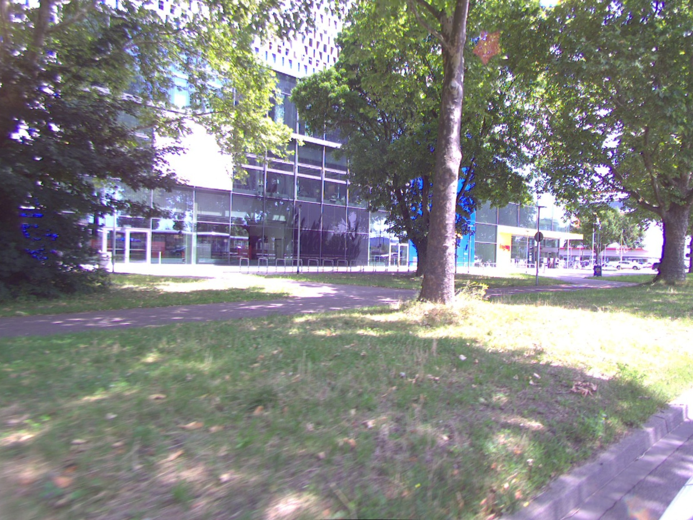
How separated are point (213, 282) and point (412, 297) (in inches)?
497

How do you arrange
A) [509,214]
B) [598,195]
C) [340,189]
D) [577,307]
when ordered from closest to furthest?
[577,307] → [598,195] → [340,189] → [509,214]

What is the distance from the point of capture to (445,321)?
7.65 m

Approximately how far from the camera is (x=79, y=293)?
47.2ft

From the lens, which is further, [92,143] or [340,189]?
[340,189]

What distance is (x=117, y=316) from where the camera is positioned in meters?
10.1

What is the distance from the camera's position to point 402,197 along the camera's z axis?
99.5 ft

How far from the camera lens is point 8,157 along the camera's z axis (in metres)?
12.6

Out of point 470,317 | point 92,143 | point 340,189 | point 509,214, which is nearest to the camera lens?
point 470,317

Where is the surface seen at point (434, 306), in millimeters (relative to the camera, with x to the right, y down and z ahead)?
(1721, 868, 8274)

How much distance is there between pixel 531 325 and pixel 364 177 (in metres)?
23.0

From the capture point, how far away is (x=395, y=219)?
27691mm

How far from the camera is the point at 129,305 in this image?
12117 millimetres

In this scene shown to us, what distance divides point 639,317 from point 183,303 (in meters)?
11.6

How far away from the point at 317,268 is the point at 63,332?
1027 inches

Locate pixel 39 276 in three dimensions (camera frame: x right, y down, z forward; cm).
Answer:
(-889, 47, 1295)

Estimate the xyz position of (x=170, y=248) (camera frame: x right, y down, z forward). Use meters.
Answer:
(-25.88, -1.57, 64.82)

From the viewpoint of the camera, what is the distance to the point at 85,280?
15.4 m

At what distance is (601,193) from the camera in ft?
97.1

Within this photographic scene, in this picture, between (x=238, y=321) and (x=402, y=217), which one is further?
(x=402, y=217)

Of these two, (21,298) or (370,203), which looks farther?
(370,203)

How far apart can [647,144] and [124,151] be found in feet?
60.1

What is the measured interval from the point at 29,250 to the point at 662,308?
671 inches
